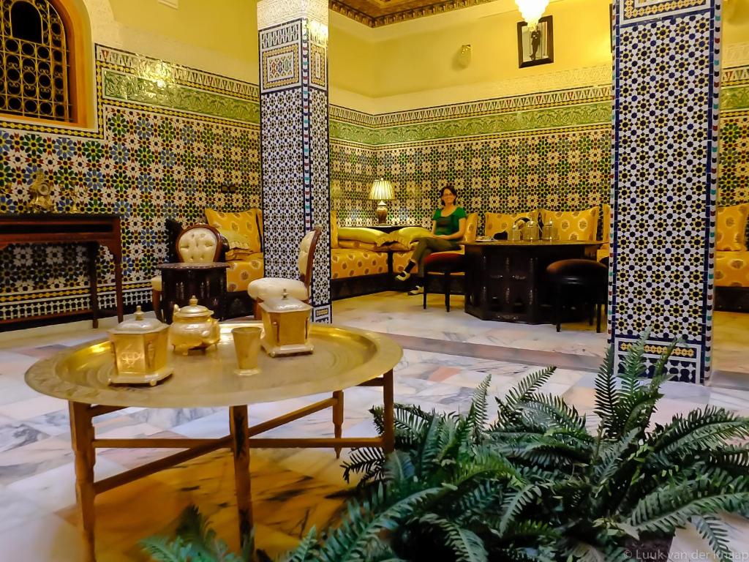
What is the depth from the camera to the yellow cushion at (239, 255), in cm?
695.7
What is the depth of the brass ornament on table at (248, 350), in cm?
180.3
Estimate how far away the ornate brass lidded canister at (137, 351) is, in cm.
168.2
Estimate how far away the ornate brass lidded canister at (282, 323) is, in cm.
202.7
